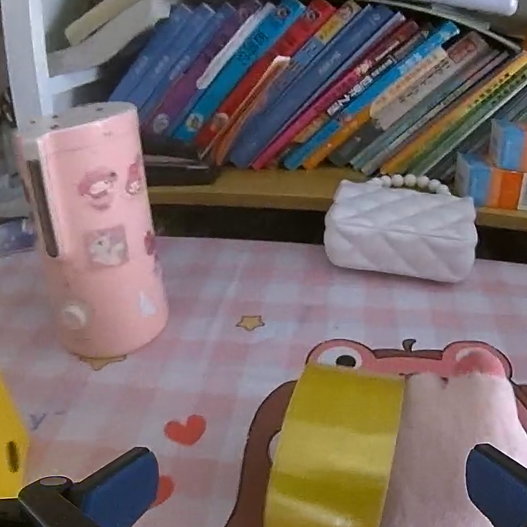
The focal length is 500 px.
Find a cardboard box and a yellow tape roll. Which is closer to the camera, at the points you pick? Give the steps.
Cardboard box: at (515, 145), depth ≈ 42.3 cm
Yellow tape roll: at (330, 474), depth ≈ 17.5 cm
Compare the depths: 17.5 < 42.3
Answer: yellow tape roll
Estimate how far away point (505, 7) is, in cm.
38.6
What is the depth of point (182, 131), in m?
0.50
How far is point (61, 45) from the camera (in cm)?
42.3
